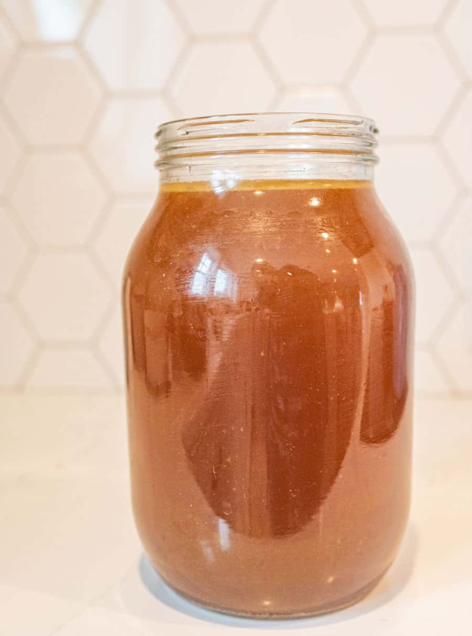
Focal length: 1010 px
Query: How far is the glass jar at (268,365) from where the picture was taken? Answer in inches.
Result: 12.6 in
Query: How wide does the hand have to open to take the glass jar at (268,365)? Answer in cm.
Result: 9.3 cm
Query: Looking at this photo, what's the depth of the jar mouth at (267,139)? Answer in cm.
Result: 33.1 cm
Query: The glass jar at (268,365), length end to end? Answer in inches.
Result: 6.5 in
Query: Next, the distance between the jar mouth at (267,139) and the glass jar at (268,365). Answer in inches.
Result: 2.9 in
